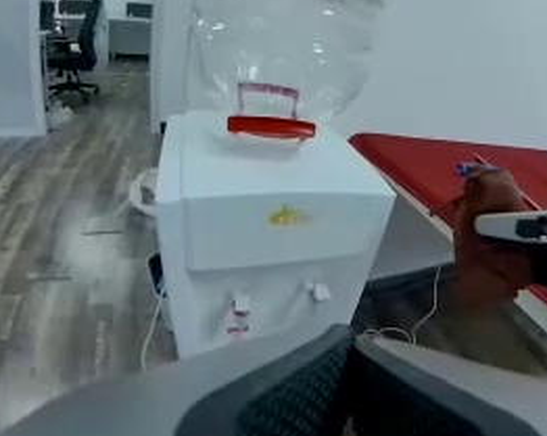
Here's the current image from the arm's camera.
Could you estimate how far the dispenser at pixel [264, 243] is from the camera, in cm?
~38.7 cm
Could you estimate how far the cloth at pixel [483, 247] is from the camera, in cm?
~30.5 cm
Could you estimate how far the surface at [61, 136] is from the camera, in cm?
~242.0 cm
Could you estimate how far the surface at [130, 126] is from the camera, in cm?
~270.1 cm
